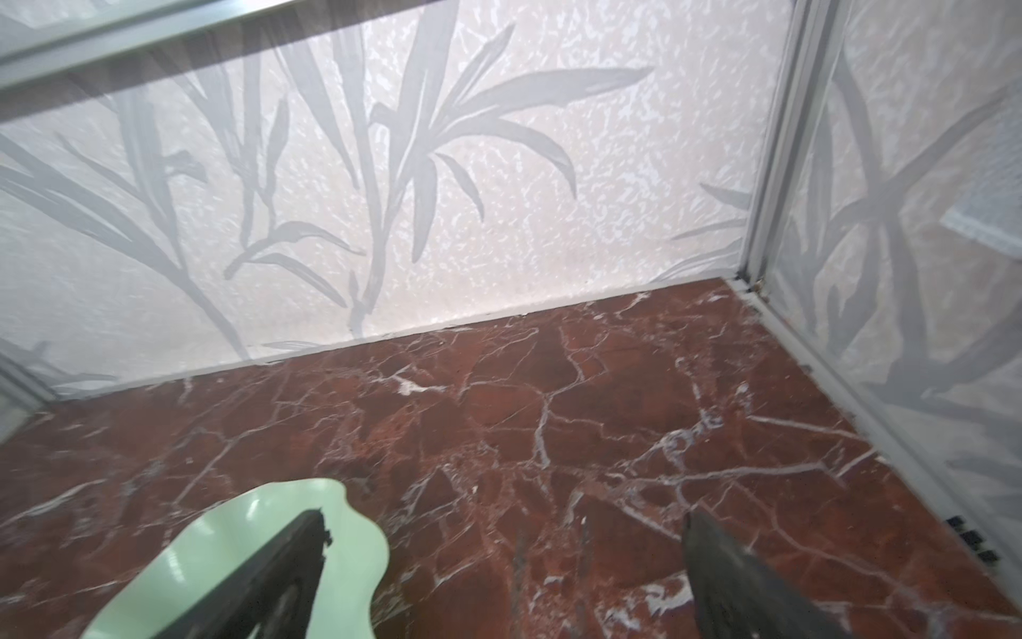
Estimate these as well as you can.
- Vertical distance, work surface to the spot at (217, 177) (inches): 10
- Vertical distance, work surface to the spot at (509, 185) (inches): 6
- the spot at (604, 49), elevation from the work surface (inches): 11
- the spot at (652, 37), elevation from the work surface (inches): 11
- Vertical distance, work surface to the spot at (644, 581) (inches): 0
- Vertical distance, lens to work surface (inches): 13
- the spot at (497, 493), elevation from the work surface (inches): 0
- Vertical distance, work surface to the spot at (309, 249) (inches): 5
